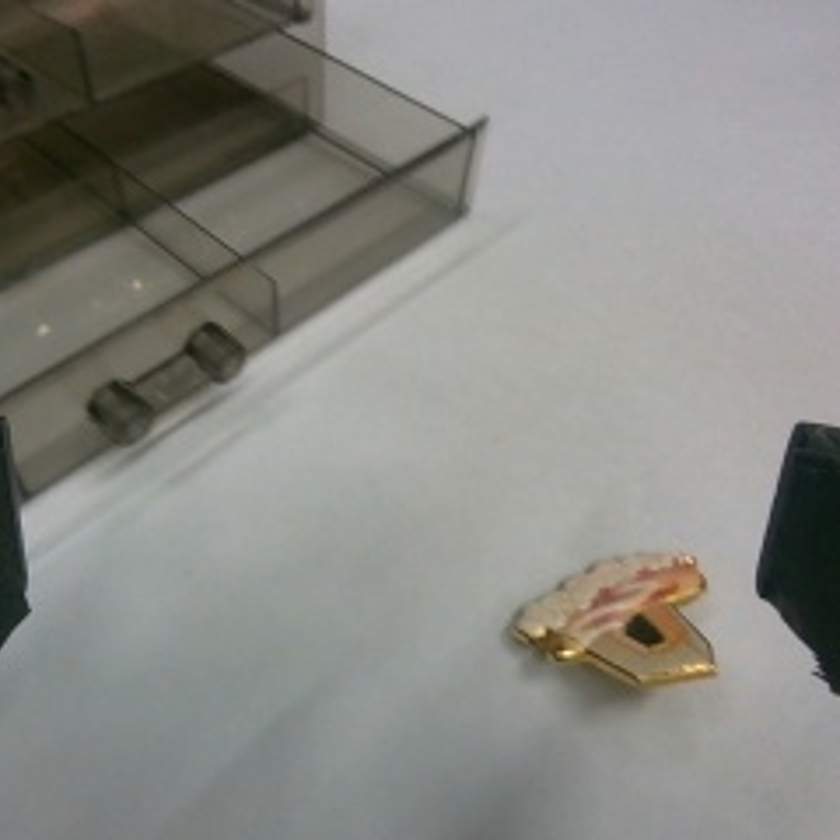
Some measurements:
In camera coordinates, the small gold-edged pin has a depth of 0.138 meters.
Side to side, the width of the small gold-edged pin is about 0.028 meters.
